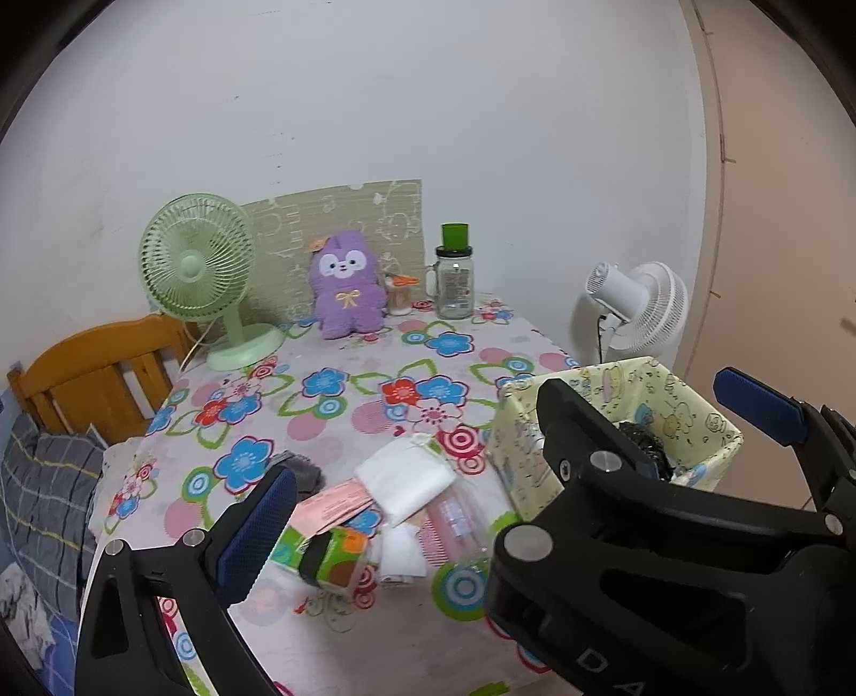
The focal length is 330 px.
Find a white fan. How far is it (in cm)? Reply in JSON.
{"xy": [637, 305], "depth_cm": 70.3}
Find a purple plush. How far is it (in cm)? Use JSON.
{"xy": [348, 289], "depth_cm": 58.4}
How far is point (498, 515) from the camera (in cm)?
27.8
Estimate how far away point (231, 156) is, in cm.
47.6
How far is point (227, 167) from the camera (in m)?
0.487
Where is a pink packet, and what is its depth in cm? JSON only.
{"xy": [337, 504], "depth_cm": 27.3}
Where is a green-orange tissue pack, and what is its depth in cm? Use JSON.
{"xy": [332, 557], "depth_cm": 22.4}
